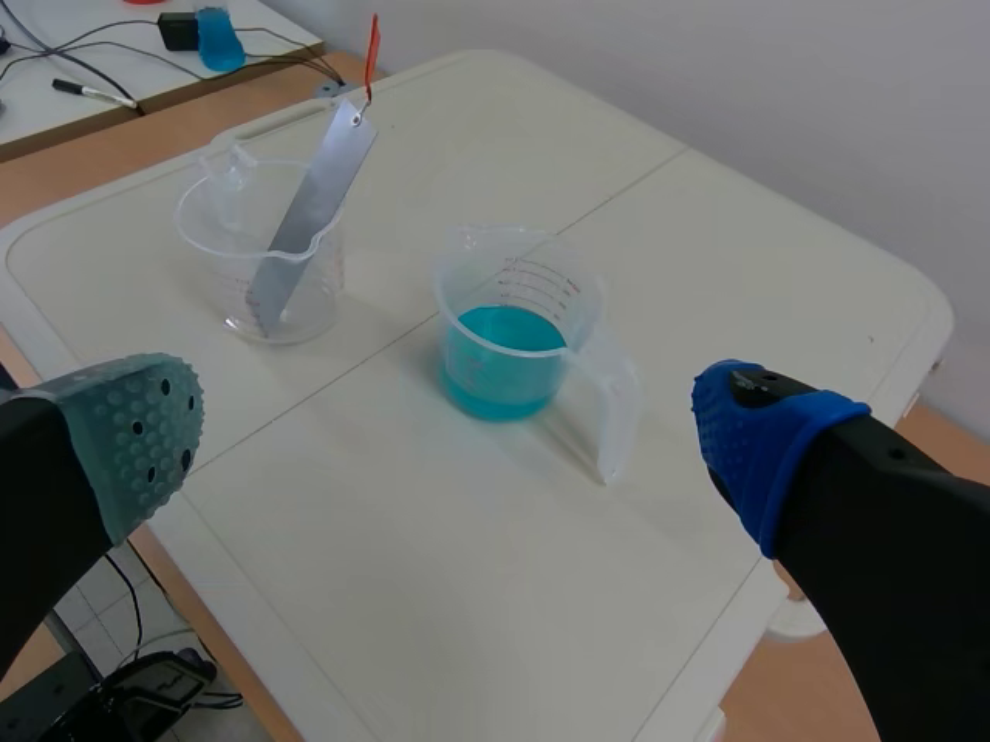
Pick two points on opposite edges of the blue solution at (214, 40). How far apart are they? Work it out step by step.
Actual size ≈ 6.1 cm
Edges: (198, 48), (234, 32)
Size in the image = √((234 - 198)² + (48 - 32)²) = 39 px
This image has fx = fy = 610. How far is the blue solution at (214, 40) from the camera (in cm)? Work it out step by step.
Depth = focal length · actual size / size in the image = 610 · 6.1 / 39 = 95.4 cm
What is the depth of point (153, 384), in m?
0.097
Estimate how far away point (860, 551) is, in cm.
7.8
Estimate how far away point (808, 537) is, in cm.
8.8
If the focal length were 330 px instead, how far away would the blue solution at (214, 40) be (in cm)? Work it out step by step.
Depth = focal length · actual size / size in the image = 330 · 6.1 / 39 = 51.6 cm
